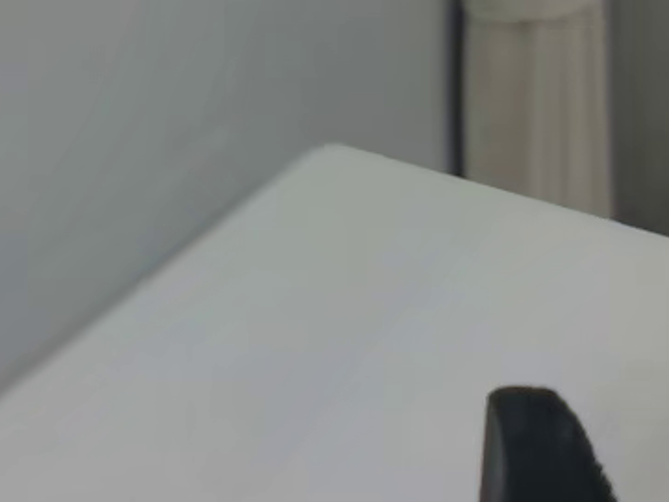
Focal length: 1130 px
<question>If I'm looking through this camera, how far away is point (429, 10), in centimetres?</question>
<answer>Around 133.7 centimetres.</answer>
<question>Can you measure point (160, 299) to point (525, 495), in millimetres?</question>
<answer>Around 922 millimetres.</answer>
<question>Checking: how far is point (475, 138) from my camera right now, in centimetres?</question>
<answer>Around 155.6 centimetres.</answer>
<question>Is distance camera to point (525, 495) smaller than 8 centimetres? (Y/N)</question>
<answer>N.</answer>
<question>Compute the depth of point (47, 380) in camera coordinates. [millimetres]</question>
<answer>Around 937 millimetres.</answer>
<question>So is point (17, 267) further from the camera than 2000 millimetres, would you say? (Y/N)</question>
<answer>N.</answer>
